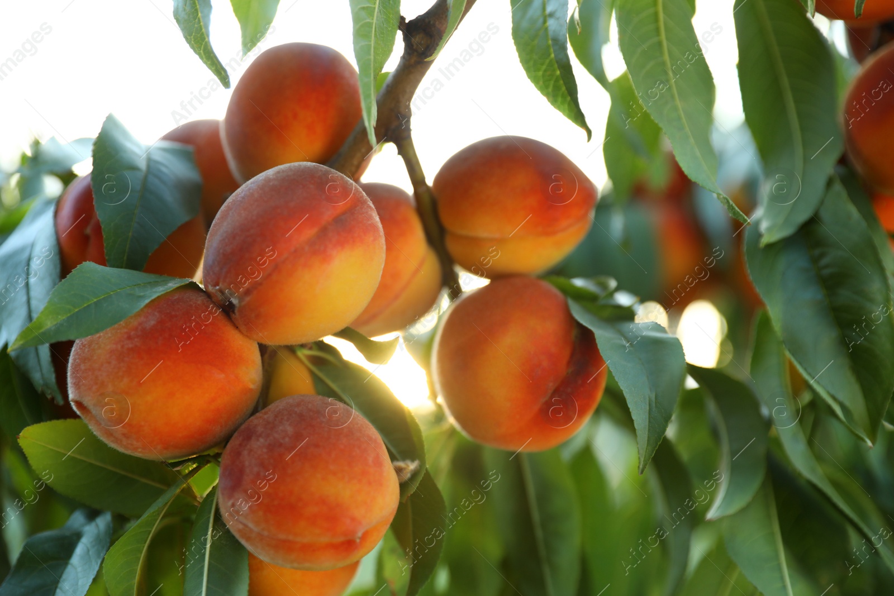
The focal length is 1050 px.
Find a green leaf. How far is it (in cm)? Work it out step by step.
Position in the image: (94, 303)
Endpoints: (10, 348), (190, 280)
Size in the image = sqrt((190 - 10)**2 + (348 - 280)**2) = 192 px
Physical size ~ 6.8 cm
Depth = focal length * physical size / size in the image = 1050 * 6.8 / 192 = 37.2 cm
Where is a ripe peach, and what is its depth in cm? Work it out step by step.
Position in the image: (166, 378)
Endpoints: (71, 401), (259, 354)
Size in the image = sqrt((259 - 71)**2 + (401 - 354)**2) = 194 px
Physical size ~ 7.1 cm
Depth = focal length * physical size / size in the image = 1050 * 7.1 / 194 = 38.4 cm
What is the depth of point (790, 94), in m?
0.496
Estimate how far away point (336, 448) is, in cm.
38.3
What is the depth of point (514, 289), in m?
0.494
